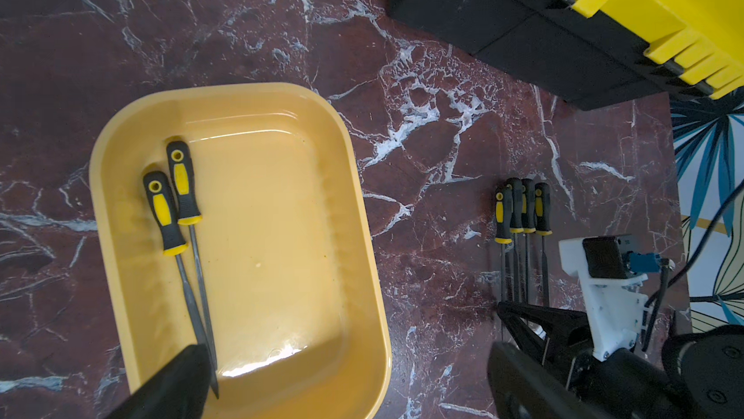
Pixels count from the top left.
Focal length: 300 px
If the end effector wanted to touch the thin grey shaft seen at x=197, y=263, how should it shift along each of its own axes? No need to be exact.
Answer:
12 centimetres left / 7 centimetres down / 12 centimetres forward
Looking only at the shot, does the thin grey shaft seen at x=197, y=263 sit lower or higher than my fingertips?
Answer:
Higher
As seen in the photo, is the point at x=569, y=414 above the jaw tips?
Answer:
Nope
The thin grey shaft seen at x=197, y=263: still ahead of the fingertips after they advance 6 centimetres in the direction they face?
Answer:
Yep
